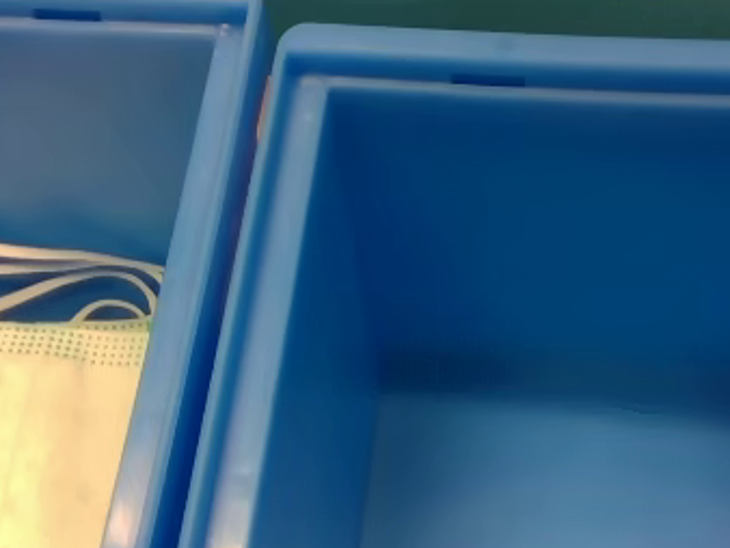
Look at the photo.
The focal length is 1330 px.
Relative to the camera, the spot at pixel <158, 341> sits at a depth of twenty-four centimetres.
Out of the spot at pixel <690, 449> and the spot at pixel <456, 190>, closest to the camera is the spot at pixel <456, 190>.
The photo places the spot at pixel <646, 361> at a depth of thirty-six centimetres.
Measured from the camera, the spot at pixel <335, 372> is thirty centimetres away.
